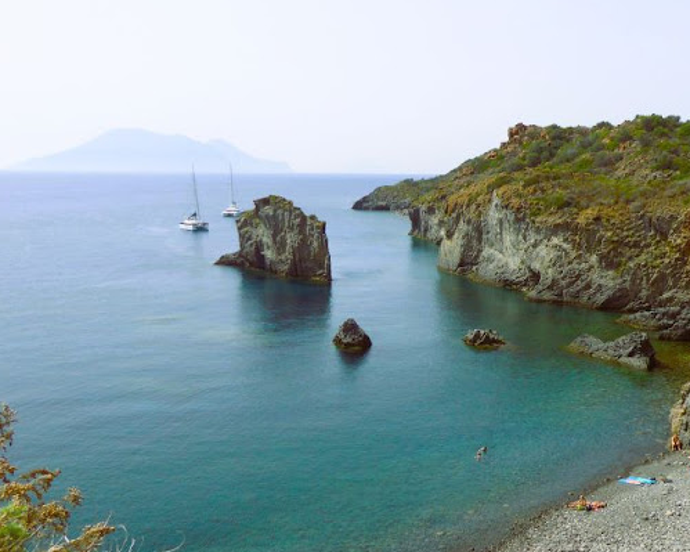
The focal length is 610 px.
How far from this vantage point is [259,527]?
2956 cm

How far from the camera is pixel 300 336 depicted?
206ft

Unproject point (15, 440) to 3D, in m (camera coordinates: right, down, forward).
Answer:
(-20.44, 10.22, 38.74)

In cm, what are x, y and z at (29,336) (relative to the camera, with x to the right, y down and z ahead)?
(-3114, 599, 6125)

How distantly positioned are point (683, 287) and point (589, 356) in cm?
1676

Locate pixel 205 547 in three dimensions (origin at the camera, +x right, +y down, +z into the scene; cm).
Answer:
(-632, 1230, 2818)

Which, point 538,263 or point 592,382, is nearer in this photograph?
point 592,382

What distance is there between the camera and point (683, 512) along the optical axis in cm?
2717

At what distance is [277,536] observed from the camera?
94.6 ft

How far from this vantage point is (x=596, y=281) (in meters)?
69.5

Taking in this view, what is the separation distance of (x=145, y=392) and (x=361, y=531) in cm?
2438

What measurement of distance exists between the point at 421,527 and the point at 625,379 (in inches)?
1018

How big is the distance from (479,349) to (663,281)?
23.3 m

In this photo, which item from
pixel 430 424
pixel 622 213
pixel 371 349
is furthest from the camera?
pixel 622 213

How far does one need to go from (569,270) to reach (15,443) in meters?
59.6

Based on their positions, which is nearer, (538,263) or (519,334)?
(519,334)

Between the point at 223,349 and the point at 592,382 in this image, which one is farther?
the point at 223,349

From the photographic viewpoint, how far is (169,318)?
69.0m

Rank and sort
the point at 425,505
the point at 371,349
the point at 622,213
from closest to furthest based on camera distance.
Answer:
1. the point at 425,505
2. the point at 371,349
3. the point at 622,213

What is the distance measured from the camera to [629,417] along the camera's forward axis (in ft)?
133

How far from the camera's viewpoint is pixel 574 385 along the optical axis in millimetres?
46750

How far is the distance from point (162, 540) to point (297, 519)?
6.32m

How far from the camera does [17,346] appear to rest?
58.2 metres
